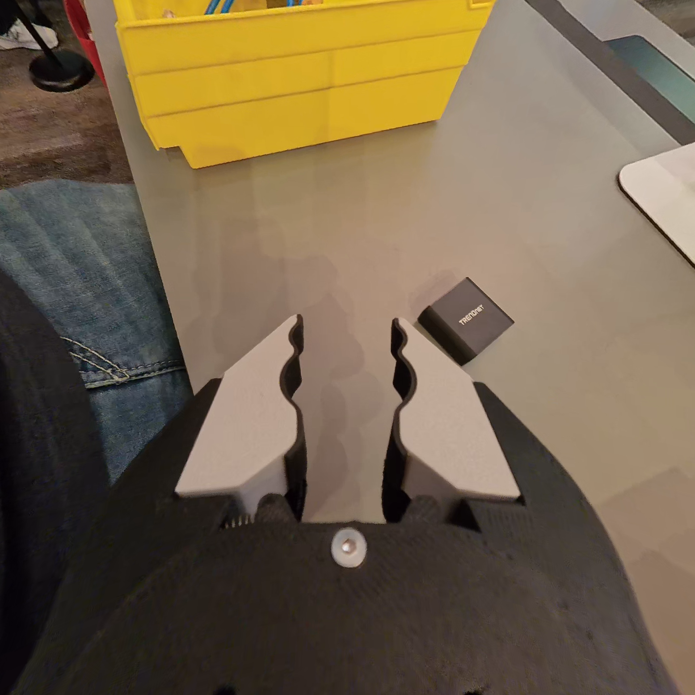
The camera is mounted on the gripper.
If I'm looking through this camera, how far away is the point at 647,283? Answer in mm. Tell me briefly.
About 267 millimetres.
If I'm looking through this camera, how far away is the point at 653,509? Answer in mm. Tell me briefly.
About 200 millimetres.
If I'm looking through this camera, how far away is the point at 371,172? Answer in mm. Tell me briefly.
About 289 millimetres.
If I'm looking through this camera, how far away is the point at 427,398? Answer in mm. Tell me briefly.
About 86 millimetres.
If I'm looking through this camera, how far away is the point at 201,57? Answer in mm. Tell me briefly.
About 196 millimetres.
